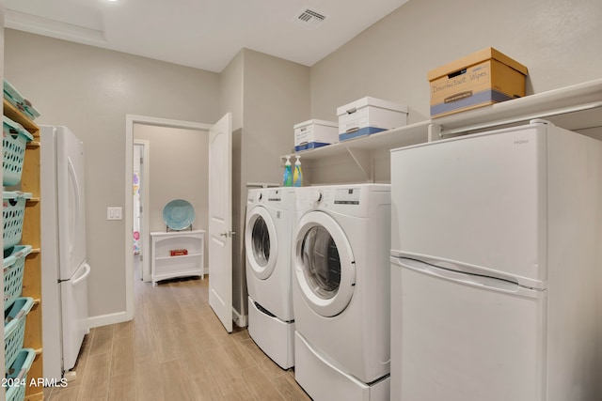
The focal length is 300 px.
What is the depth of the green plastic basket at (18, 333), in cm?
134.2
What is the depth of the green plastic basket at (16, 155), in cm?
134.6
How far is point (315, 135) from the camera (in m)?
2.54
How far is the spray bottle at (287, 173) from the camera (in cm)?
260.4
